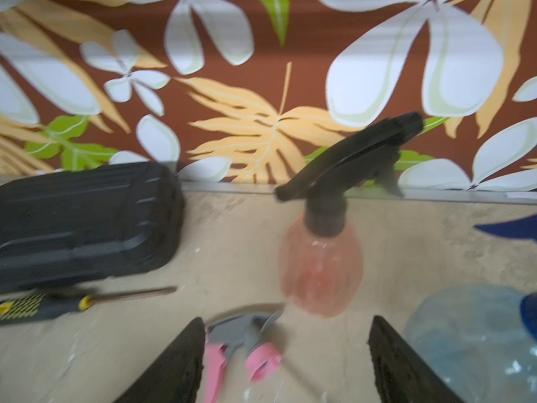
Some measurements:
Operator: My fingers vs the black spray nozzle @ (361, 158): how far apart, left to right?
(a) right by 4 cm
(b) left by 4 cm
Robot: a
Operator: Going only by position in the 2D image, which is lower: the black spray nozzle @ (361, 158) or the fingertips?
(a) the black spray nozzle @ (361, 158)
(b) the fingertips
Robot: b
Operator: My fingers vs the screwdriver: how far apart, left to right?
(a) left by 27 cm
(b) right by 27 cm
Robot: a
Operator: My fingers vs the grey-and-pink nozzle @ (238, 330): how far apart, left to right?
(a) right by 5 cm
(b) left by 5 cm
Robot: b
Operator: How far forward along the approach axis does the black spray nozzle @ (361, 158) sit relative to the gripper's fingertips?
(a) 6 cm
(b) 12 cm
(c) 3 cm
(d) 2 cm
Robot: a
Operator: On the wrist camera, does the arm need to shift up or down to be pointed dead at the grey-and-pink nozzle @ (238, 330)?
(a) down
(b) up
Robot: a
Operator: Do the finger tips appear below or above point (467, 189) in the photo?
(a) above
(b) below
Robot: b
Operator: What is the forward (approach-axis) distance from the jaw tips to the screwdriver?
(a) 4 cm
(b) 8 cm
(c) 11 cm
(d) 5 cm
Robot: c
